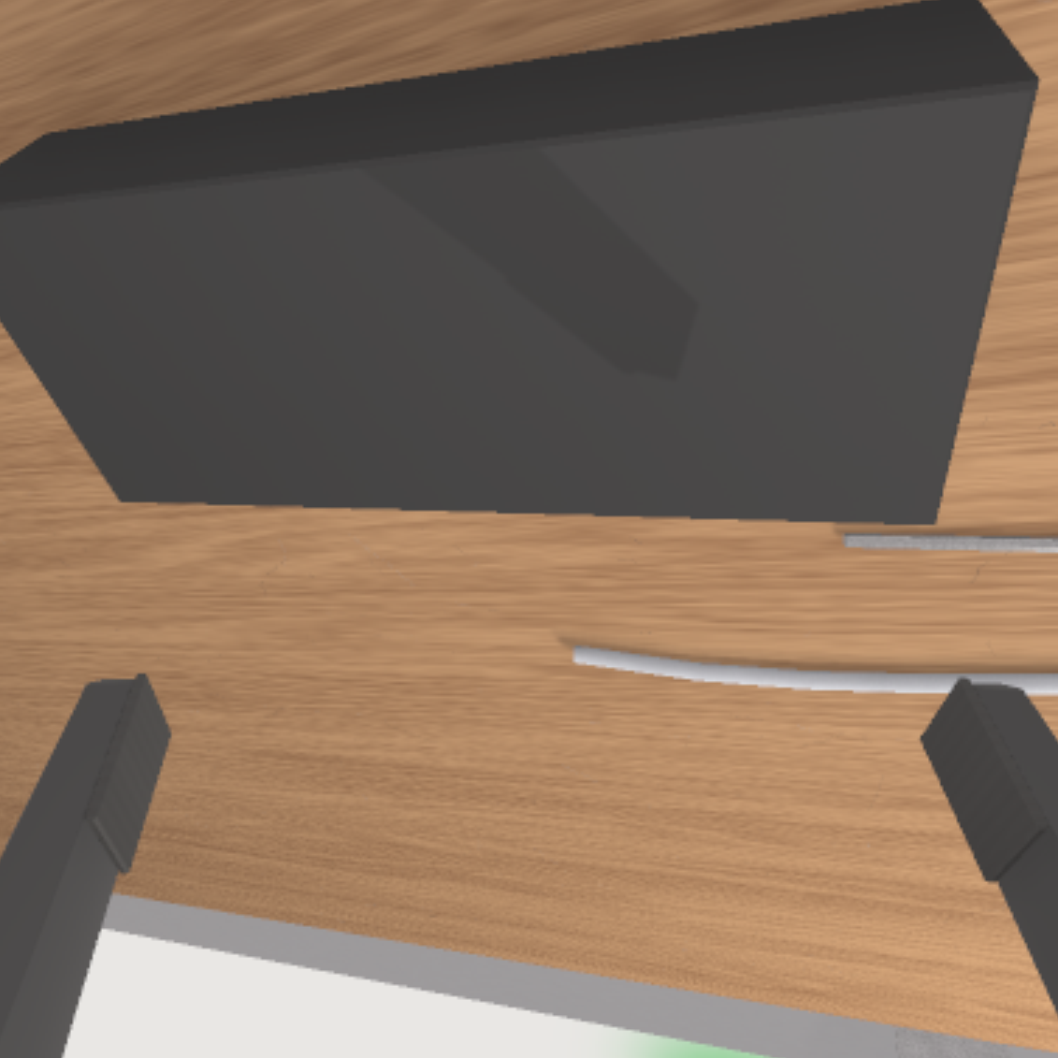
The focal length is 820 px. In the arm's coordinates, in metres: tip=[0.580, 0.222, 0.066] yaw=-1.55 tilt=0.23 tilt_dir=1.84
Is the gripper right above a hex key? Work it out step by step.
Hex key: at (1017, 543)
Where the gripper would land: (590, 451)
Error right in the picture ≈ 0.091 m
Error up in the picture ≈ -0.040 m
Picture right, in the arm's axes = (cos(yaw), sin(yaw)) = (cos(-1.55), sin(-1.55)) = (0.021, -1.000)
Picture up, in the arm's axes = (-sin(yaw), cos(yaw)) = (1.000, 0.021)
Move = error right × picture right + error up × picture up = 0.091 × (0.021, -1.000) + (-0.040) × (1.000, 0.021) = (-0.038, -0.092) m
Goal = tip + move = (0.580, 0.222) + (-0.038, -0.092) = (0.542, 0.130) m
Distance to move = √((-0.038)² + (-0.092)²) = 0.100 m
Lined up (within 0.02 m)? 0.100 ≥ 0.02, so no
